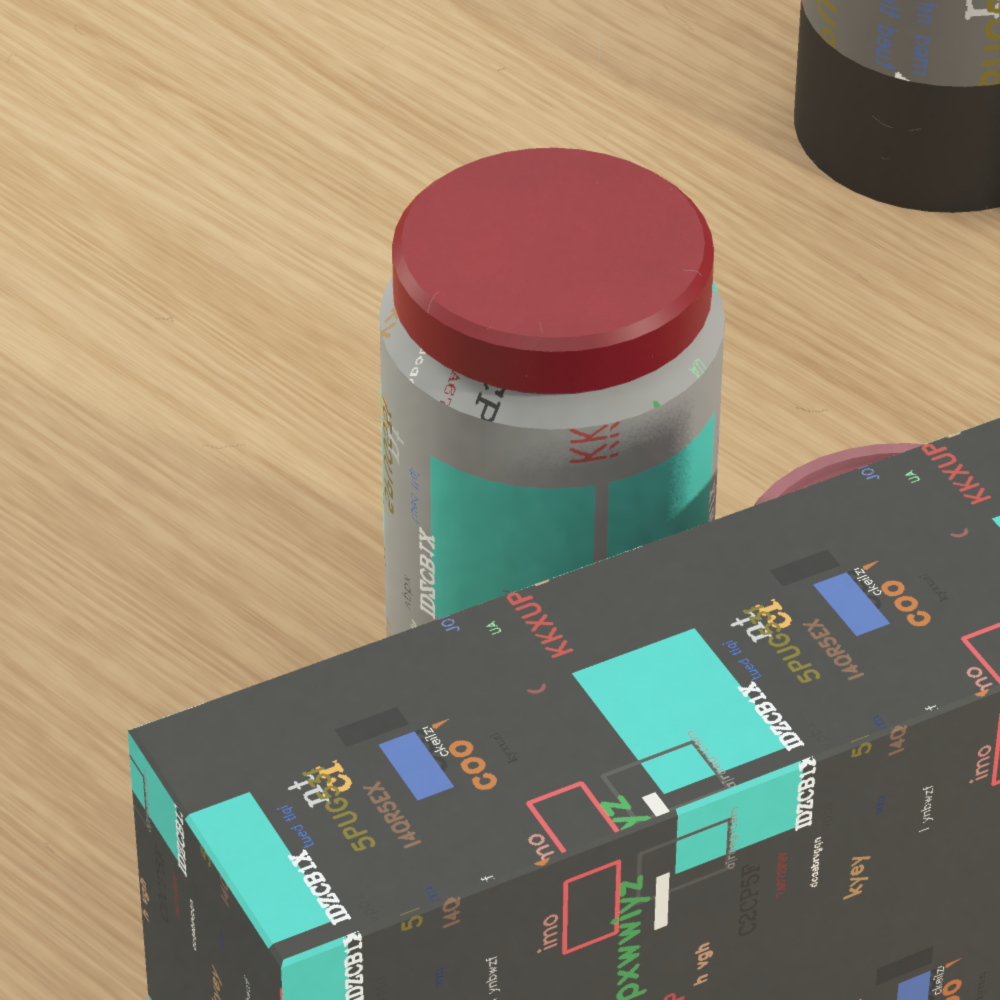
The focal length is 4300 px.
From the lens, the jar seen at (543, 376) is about eighty-six centimetres away.
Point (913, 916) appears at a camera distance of seventy-seven centimetres.
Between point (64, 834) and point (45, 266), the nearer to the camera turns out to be point (64, 834).
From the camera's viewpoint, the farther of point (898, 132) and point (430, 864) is point (898, 132).
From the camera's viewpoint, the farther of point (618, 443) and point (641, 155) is point (641, 155).
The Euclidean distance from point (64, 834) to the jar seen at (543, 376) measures sixteen centimetres.
